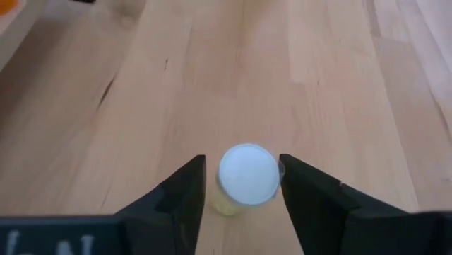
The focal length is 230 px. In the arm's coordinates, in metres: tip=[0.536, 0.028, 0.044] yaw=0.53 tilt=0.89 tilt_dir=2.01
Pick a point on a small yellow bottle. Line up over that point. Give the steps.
Small yellow bottle: at (244, 178)
Spot straight below the gripper: (248, 164)
Gap right in the picture ≈ -0.006 m
Gap up in the picture ≈ -0.012 m
Picture right, in the arm's axes = (cos(yaw), sin(yaw)) = (cos(0.53), sin(0.53)) = (0.863, 0.506)
Picture up, in the arm's axes = (-sin(yaw), cos(yaw)) = (-0.506, 0.863)
Move = gap right × picture right + gap up × picture up = -0.006 × (0.863, 0.506) + (-0.012) × (-0.506, 0.863) = (0.001, -0.013) m
New position = tip + move = (0.536, 0.028) + (0.001, -0.013) = (0.537, 0.015) m
Distance to move = √(0.001² + (-0.013)²) = 0.013 m
Already lined up (within 0.02 m)? 0.013 < 0.02, so yes
